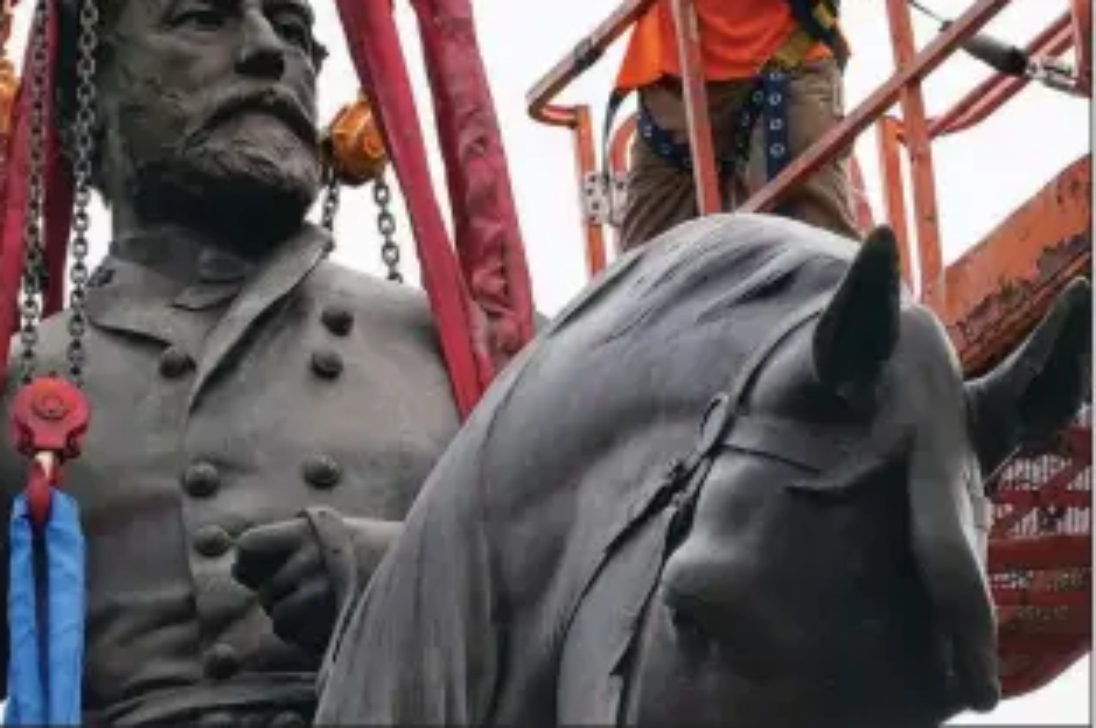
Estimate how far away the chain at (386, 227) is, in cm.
1414.5
